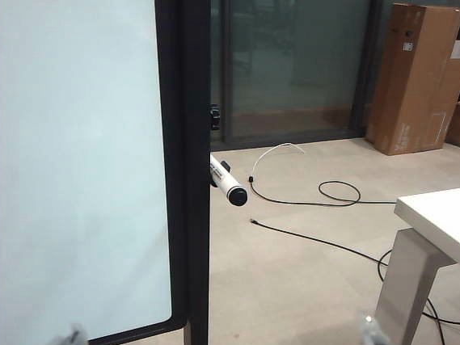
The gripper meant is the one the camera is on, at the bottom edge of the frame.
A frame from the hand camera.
Q1. Relative to the hand, does the whiteboard located at column 75, row 161 fall on the left or right?
A1. left

Q2. how far is the pen located at column 226, row 183 away from the gripper tips
A2. 0.204 metres

Q3. how much further forward from fingertips to the whiteboard located at column 75, row 161
A3. 0.187 metres

